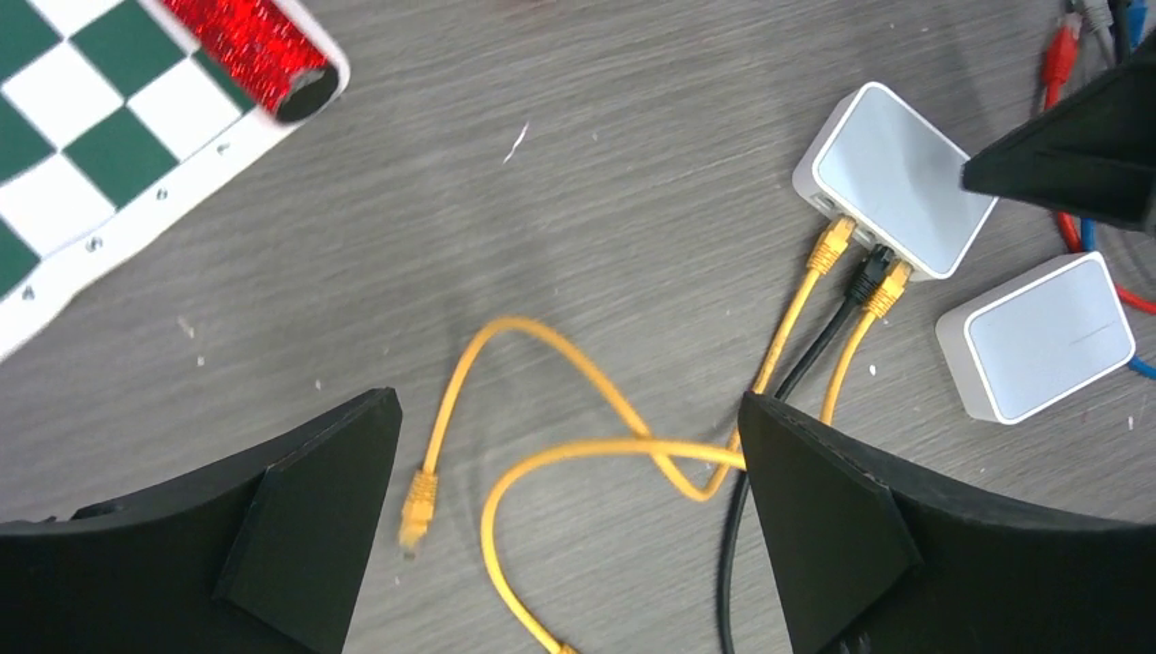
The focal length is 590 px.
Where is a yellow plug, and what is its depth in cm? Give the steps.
Position in the image: (423, 489)
Opposite edges: (407, 553), (428, 471)
Span in pixels = √((428 - 407)² + (553 - 471)²) = 85 px
Physical span ≈ 4.5 cm
Depth = focal length × physical span / span in pixels = 590 × 4.5 / 85 = 31.2 cm
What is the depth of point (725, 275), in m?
0.328
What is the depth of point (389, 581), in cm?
29.8
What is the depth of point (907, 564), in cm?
7.4
